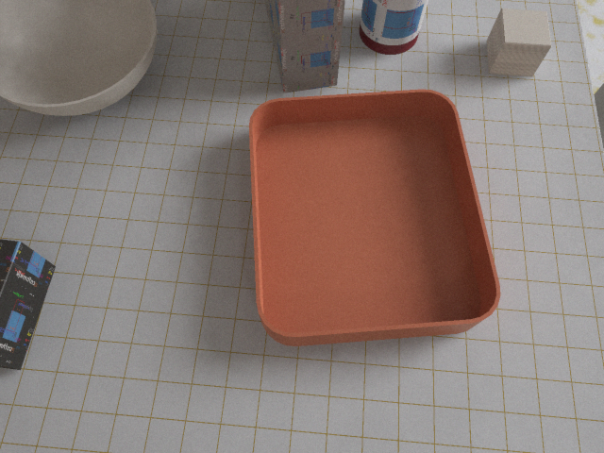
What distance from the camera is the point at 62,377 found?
1.416 feet

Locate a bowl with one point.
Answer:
[74, 52]

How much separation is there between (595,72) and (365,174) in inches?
48.33

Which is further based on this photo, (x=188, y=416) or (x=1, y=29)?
(x=1, y=29)

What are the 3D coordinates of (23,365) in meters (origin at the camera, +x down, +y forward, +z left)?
(0.121, 0.436, 0.242)

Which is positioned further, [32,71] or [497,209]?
[32,71]

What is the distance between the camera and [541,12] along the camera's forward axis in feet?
1.748

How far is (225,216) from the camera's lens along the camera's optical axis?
19.36 inches

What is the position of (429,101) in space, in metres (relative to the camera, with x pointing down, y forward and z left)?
(-0.127, 0.510, -0.130)

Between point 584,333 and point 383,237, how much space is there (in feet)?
0.643

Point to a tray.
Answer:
(366, 219)

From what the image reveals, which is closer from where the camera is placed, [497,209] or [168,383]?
[168,383]

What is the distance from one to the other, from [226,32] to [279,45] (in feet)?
0.394

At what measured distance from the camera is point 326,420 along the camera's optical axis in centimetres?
41.8

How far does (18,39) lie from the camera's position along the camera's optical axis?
546 mm

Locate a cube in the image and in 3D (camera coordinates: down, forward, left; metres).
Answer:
[518, 41], at (-0.190, 0.517, -0.223)

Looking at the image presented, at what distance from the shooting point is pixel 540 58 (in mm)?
533

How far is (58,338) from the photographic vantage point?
1.460 feet

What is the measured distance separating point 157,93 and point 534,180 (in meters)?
0.409

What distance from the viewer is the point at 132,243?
1.577ft
